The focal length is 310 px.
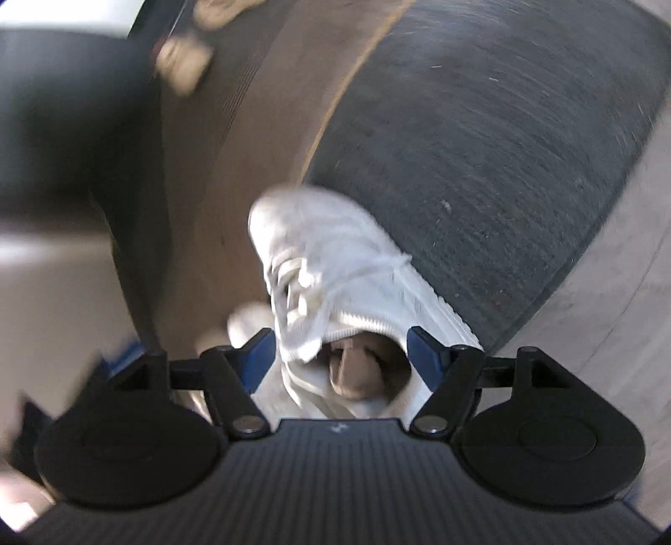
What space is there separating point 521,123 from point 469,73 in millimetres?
70

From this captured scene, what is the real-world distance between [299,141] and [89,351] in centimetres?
78.4

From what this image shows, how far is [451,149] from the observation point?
0.24 m

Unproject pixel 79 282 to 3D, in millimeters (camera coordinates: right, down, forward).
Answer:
(-885, 19, 776)

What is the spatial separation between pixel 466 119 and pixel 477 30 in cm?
10.4

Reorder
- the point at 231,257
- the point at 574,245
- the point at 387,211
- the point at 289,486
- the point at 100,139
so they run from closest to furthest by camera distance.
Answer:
the point at 289,486 → the point at 574,245 → the point at 387,211 → the point at 231,257 → the point at 100,139

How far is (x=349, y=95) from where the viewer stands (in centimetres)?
30.2

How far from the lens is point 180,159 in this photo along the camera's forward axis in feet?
1.83

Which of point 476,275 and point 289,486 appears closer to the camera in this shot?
point 289,486

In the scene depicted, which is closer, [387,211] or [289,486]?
[289,486]

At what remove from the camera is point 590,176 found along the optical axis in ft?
0.57

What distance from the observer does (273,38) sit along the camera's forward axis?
1.236ft

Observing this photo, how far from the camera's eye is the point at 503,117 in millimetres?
211

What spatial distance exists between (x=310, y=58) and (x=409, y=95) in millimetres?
170

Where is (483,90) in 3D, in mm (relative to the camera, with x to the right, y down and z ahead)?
(124, -163, 217)

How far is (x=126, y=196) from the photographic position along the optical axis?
84.2 cm

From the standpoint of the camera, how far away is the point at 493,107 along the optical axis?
21.4 cm

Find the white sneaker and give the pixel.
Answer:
(327, 268)
